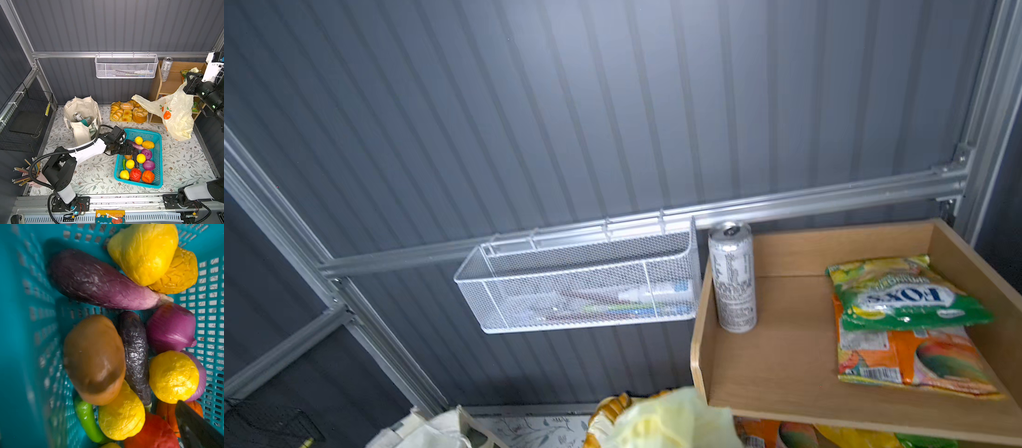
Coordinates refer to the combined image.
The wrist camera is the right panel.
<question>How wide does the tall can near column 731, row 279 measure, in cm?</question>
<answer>5.4 centimetres</answer>
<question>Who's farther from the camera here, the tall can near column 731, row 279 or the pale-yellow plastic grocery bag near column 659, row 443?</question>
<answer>The tall can</answer>
